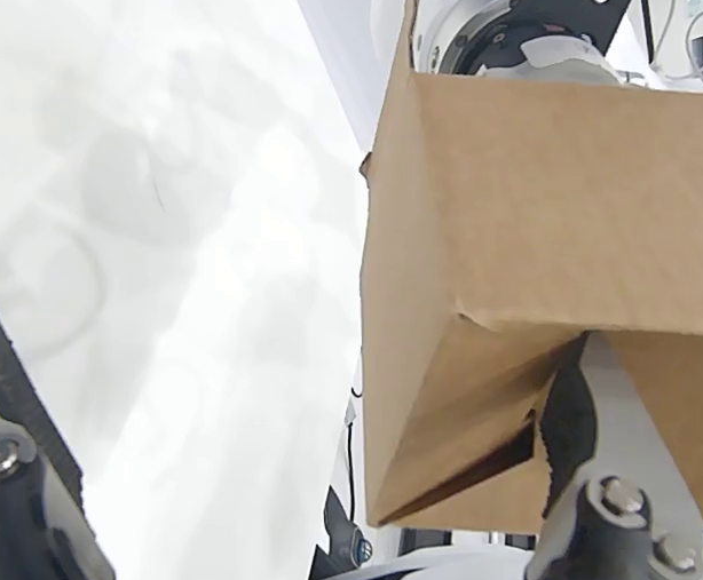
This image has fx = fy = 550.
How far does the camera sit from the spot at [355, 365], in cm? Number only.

58.3

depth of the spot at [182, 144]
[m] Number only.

0.375

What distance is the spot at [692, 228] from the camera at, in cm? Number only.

9.9

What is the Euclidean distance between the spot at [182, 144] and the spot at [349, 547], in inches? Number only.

31.3

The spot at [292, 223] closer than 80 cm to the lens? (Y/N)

Y

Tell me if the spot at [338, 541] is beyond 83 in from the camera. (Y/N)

N

